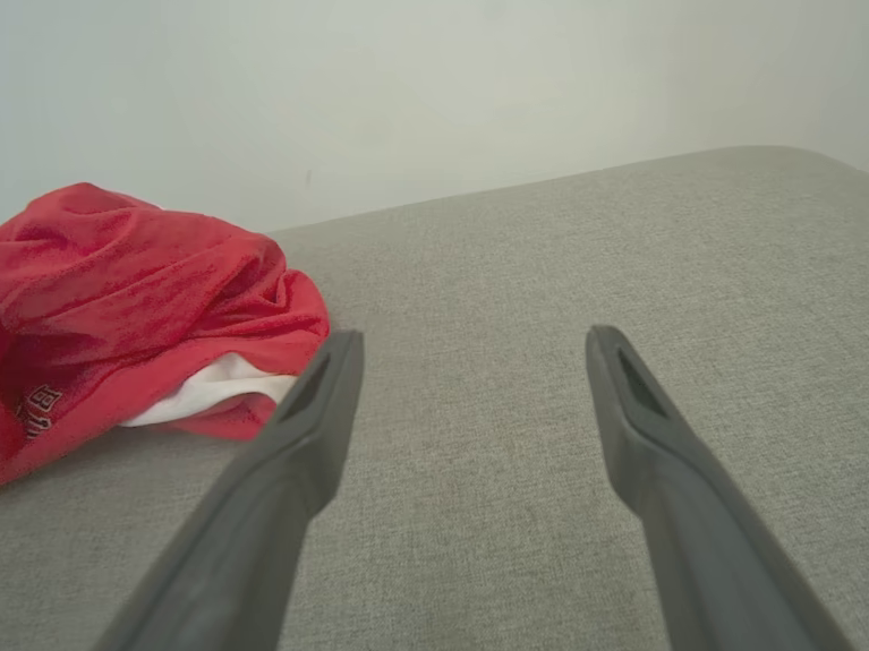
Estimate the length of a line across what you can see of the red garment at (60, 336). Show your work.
Real size ≈ 9.3 cm
Endpoints: (14, 218), (98, 434)
Size in pixels = sqrt((98 - 14)^2 + (434 - 218)^2) = 232 px
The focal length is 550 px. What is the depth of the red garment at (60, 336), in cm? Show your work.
Distance from the camera = focal length * real size / size in pixels = 550 * 9.3 / 232 = 22.0 cm
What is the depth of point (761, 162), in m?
0.457
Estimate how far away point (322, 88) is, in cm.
57.9
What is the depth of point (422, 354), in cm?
27.6
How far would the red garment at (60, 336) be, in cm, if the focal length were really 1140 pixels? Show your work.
Distance from the camera = focal length * real size / size in pixels = 1140 * 9.3 / 232 = 45.7 cm
